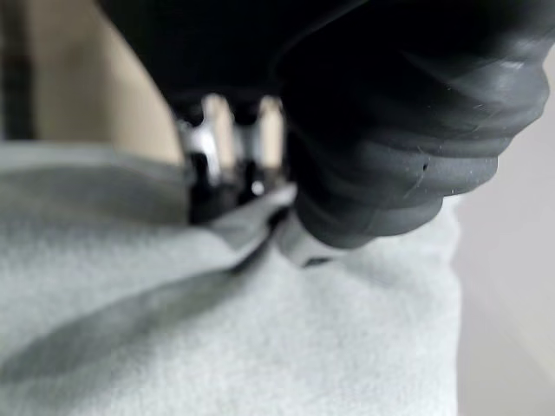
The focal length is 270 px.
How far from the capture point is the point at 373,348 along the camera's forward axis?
8.3cm

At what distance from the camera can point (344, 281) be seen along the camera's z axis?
0.302 feet

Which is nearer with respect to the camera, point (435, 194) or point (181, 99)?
point (435, 194)

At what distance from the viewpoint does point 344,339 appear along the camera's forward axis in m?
0.081

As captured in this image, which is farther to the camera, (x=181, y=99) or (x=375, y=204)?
(x=181, y=99)

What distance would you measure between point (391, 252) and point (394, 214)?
1.86 inches

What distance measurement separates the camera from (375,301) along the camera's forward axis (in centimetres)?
9.1

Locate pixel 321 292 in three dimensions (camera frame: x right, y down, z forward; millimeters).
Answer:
(12, 22, 87)

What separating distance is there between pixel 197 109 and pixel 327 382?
0.096 m

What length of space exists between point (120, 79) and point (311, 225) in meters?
0.165

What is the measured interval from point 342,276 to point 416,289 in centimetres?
2.9

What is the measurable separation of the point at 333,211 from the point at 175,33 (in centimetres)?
5.7

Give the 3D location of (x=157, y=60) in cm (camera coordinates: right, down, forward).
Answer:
(-3.4, -4.4, 7.3)

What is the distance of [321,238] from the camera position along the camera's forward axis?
0.226 ft

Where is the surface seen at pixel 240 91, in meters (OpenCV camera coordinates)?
(-0.012, -0.037, 0.077)

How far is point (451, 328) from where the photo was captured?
97 mm

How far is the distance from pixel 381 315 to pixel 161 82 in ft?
0.325

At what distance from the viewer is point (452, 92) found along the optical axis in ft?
0.155

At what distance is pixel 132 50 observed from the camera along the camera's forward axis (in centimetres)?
7.4

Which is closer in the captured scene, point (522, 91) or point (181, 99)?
point (522, 91)

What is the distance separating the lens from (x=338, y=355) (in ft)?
0.256
